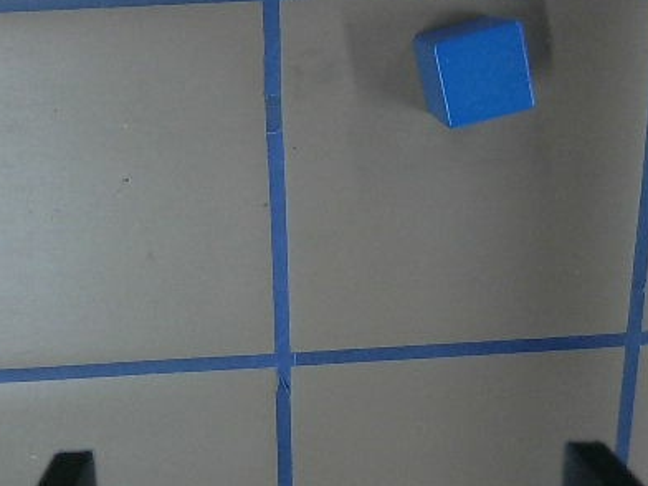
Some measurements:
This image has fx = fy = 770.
| the spot at column 182, row 402 distance from lens | 524 millimeters |
| the spot at column 509, row 9 distance from lens | 459 millimeters |
| the spot at column 346, row 273 distance from lens | 505 millimeters |
| the spot at column 367, row 138 distance from lens | 476 millimeters |
| the spot at column 630, row 85 distance from lens | 483 millimeters |
